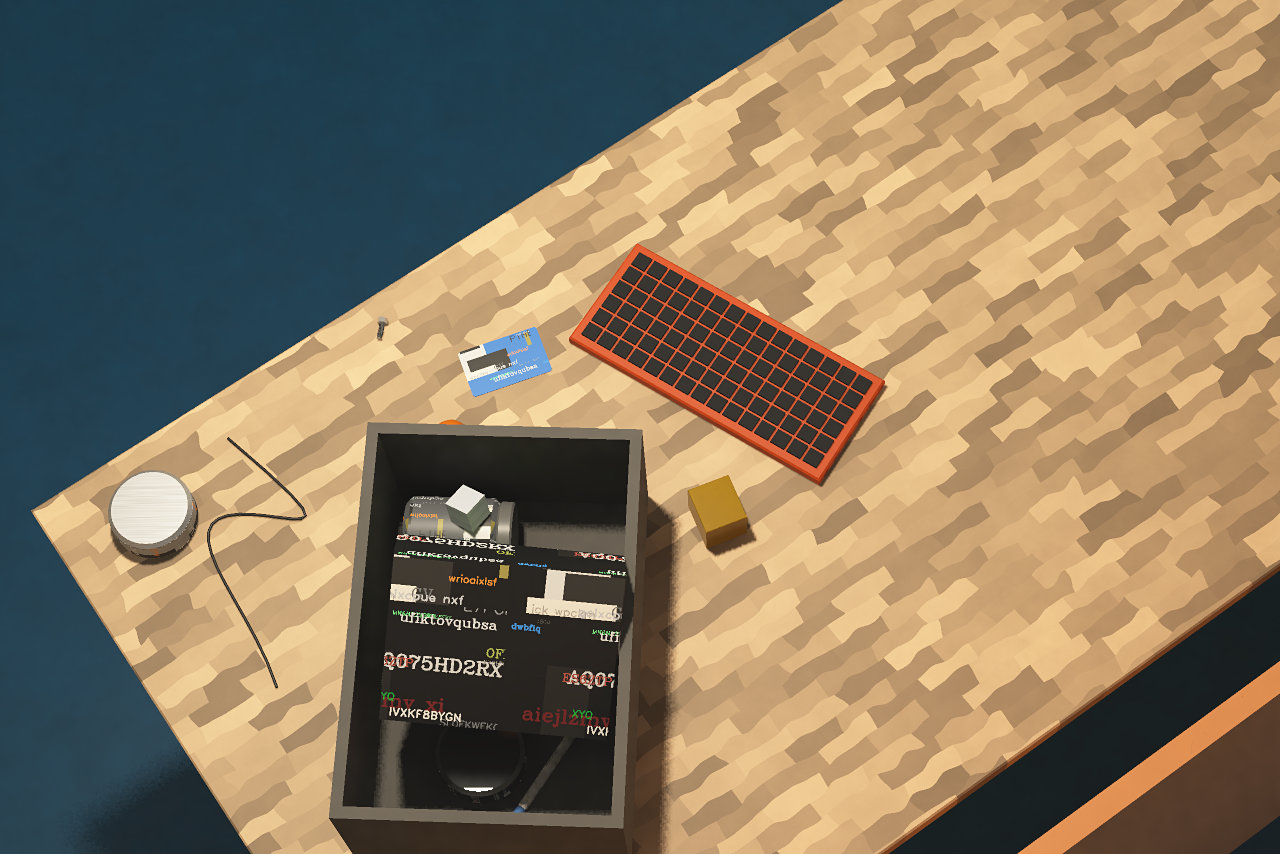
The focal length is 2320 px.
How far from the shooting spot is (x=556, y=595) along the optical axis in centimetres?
207.8

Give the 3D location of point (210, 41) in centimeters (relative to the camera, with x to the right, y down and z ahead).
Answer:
(-65.8, -59.0, 355.9)

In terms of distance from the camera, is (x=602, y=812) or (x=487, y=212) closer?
(x=602, y=812)

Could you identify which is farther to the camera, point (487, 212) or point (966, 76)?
point (487, 212)

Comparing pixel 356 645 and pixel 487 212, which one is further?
pixel 487 212

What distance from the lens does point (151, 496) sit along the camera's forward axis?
2.321m

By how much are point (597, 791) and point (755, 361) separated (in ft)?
1.549

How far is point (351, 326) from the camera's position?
7.961 ft

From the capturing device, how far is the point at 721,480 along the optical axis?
2294mm

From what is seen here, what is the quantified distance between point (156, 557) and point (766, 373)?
64.2cm

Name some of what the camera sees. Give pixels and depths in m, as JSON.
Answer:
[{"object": "block", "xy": [717, 511], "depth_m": 2.282}, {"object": "pen", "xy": [544, 774], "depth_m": 2.218}]

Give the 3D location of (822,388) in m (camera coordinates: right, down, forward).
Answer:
(0.185, -0.039, 2.361)

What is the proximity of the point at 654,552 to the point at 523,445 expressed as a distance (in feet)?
0.653

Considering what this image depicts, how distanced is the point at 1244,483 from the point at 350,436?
903 millimetres

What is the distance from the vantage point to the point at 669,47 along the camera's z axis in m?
3.524

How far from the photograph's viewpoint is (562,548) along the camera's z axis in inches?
91.24

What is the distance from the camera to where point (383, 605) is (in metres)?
2.251

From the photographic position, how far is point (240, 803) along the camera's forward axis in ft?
7.316
